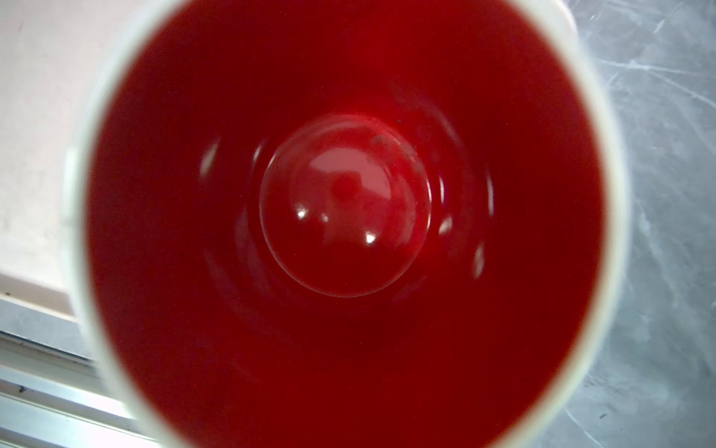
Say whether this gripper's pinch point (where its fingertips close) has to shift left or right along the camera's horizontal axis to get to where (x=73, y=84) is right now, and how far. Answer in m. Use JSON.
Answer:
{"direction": "left", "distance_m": 0.172}

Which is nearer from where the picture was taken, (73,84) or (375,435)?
(375,435)

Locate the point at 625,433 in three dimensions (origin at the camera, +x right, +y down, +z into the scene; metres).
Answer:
(0.203, 0.148, 0.185)

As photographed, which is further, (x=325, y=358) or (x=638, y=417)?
(x=638, y=417)

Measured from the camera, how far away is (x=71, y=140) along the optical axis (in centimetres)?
15.3

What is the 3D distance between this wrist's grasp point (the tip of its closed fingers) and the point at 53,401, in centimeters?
21.6

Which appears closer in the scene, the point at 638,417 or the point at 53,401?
the point at 53,401

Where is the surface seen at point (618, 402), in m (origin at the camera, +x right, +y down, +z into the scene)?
(0.197, 0.126, 0.184)

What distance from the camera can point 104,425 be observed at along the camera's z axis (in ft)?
0.545

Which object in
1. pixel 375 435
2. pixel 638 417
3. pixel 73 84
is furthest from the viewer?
pixel 638 417

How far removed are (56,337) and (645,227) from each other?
1.348 ft

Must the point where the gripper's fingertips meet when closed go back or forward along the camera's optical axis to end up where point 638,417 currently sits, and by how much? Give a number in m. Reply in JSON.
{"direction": "forward", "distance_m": 0.090}

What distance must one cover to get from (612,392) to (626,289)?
0.071m

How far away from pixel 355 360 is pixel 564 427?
212 mm

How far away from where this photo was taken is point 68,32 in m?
0.153

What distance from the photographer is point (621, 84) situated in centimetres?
17.5

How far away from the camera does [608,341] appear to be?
0.182 meters

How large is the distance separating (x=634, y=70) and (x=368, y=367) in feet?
0.845

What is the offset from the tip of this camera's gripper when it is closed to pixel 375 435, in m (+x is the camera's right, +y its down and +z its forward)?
(0.005, -0.003, -0.036)

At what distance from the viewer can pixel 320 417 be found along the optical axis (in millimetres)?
64

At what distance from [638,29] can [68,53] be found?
37.6 cm

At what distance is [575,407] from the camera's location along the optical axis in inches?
7.19

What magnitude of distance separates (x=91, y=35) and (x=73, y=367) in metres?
0.199

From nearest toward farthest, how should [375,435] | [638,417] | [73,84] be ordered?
[375,435], [73,84], [638,417]

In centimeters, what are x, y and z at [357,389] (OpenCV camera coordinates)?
(0.2, 4.4, 7.0)

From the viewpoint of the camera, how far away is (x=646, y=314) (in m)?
0.183

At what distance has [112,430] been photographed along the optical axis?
0.167 m
